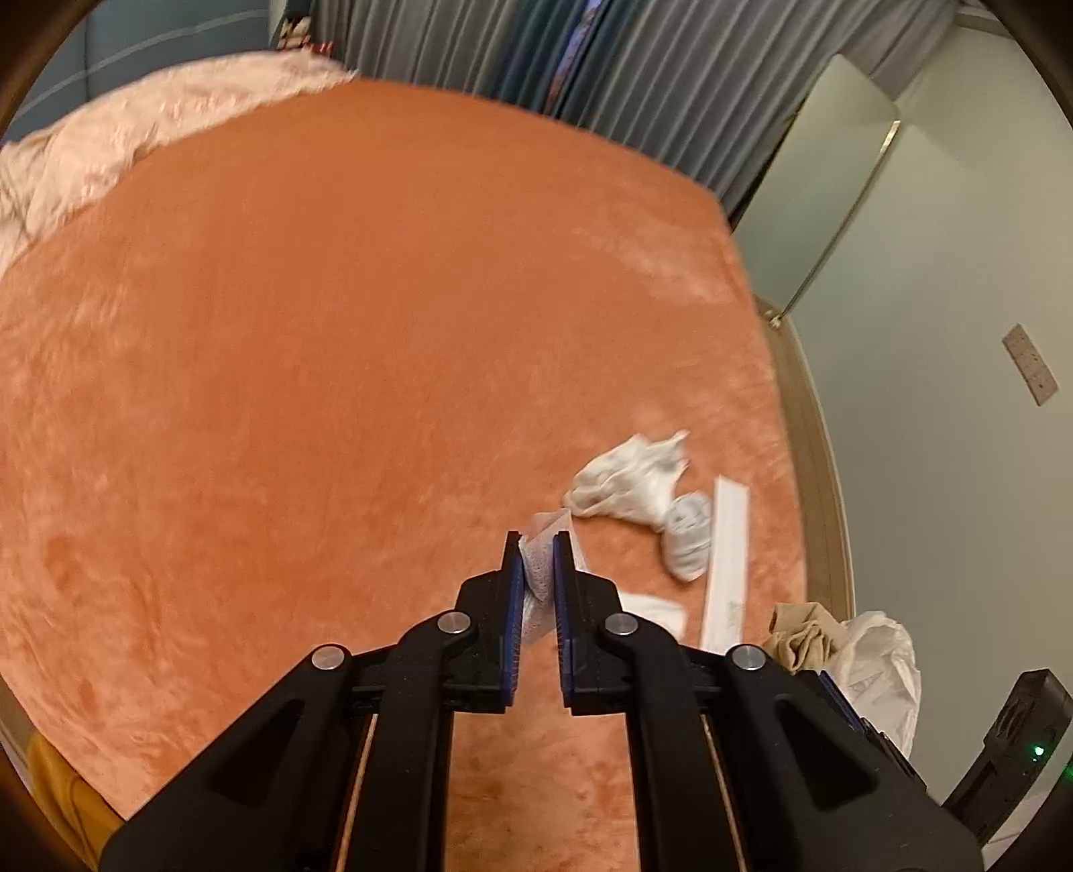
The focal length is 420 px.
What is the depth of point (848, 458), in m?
1.19
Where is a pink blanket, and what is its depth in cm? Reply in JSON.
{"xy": [344, 334], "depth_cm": 36.8}
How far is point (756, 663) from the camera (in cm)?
6.5
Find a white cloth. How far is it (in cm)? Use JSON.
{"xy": [628, 482], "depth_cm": 32.1}
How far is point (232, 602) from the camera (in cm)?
21.3
